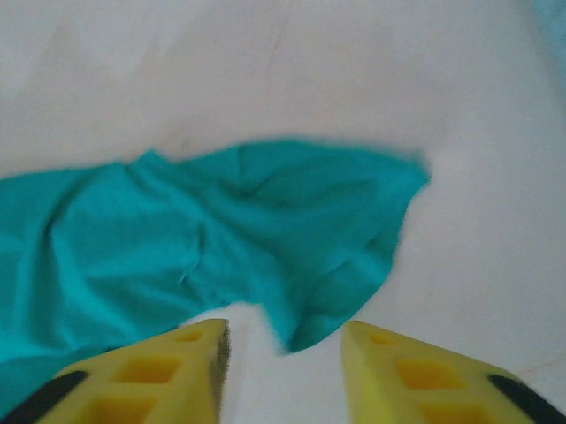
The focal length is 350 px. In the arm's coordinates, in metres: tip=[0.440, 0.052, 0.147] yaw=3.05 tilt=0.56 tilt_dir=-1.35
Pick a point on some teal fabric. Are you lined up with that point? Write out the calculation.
Teal fabric: at (118, 251)
Going straight down, the gripper lands at: (323, 278)
Gap right in the image ≈ -0.135 m
Gap up in the image ≈ 0.015 m
Image right, in the arm's axes = (cos(yaw), sin(yaw)) = (cos(3.05), sin(3.05)) = (-0.996, 0.091)
Image up, in the arm's axes = (-sin(yaw), cos(yaw)) = (-0.091, -0.996)
Move = gap right * image right + gap up * image up = -0.135 * (-0.996, 0.091) + 0.015 * (-0.091, -0.996) = (0.133, -0.027) m
New position = tip + move = (0.440, 0.052) + (0.133, -0.027) = (0.573, 0.025) m
Distance to move = sqrt(0.133^2 + (-0.027)^2) = 0.136 m
Lined up (within 0.02 m)? 0.136 >= 0.02, so no
